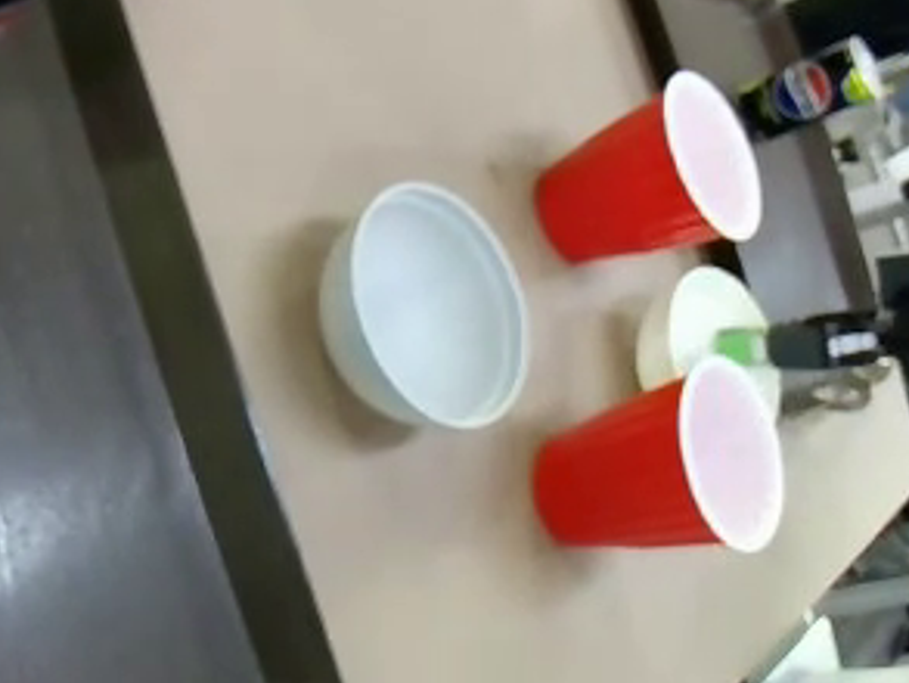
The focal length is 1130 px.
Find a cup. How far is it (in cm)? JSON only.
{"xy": [665, 175], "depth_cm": 56.7}
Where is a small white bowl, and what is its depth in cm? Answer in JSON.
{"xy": [423, 299], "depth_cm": 55.6}
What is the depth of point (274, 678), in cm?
46.2
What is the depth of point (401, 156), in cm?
60.1
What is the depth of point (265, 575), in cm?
45.5
